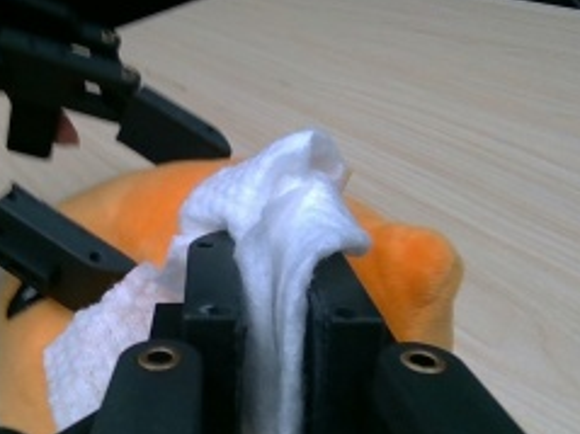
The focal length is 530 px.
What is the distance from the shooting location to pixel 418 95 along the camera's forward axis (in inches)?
15.25

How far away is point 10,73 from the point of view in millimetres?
169

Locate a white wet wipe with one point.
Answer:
[275,224]

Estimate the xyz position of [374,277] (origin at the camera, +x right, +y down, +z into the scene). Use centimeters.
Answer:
(1.6, 1.2, 10.5)

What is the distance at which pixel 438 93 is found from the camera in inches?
15.37

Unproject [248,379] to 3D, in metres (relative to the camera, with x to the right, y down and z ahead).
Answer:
(-0.007, 0.026, 0.082)

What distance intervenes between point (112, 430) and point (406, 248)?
67mm

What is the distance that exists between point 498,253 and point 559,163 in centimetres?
8.9

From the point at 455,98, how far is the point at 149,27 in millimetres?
313

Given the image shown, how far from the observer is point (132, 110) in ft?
0.603

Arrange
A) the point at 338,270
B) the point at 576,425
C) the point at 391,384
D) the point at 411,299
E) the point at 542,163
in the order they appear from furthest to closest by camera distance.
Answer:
the point at 542,163
the point at 576,425
the point at 411,299
the point at 338,270
the point at 391,384

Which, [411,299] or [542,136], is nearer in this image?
[411,299]

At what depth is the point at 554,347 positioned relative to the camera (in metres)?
0.221

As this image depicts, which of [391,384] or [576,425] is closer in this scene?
[391,384]

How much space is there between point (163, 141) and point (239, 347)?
128 mm

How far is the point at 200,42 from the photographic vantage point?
488 mm

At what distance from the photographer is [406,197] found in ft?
0.976

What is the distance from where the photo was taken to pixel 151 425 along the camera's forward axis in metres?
0.054
